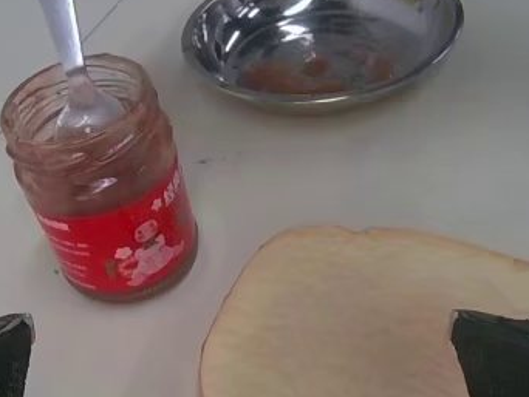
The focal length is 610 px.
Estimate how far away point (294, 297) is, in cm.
21.7
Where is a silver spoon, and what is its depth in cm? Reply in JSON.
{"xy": [90, 108], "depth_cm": 19.9}
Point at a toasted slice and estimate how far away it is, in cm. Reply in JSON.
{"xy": [331, 376], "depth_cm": 19.4}
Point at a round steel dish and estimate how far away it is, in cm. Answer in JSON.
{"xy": [324, 34], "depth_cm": 33.8}
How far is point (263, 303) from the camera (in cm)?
21.8
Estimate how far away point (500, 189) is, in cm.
24.6
